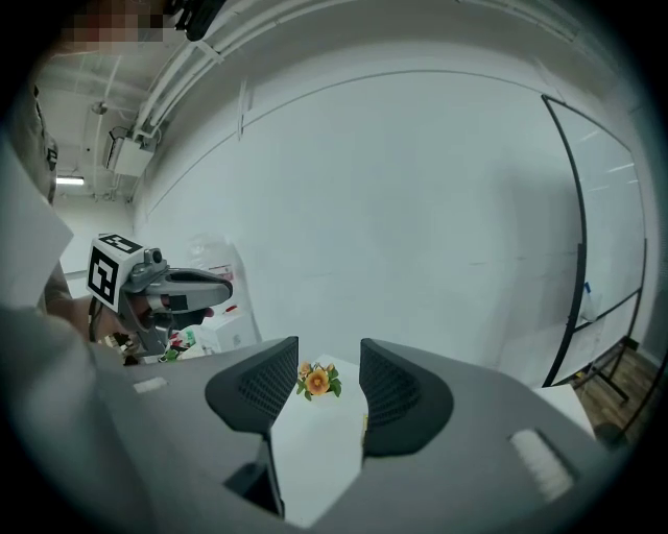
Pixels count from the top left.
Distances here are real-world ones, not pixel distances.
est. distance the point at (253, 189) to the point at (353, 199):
60.3cm
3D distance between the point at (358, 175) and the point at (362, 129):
24.1cm
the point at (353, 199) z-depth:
66.7cm
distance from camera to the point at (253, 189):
82.4cm
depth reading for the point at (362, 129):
60.1cm
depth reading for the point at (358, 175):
64.4cm
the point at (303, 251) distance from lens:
77.8cm
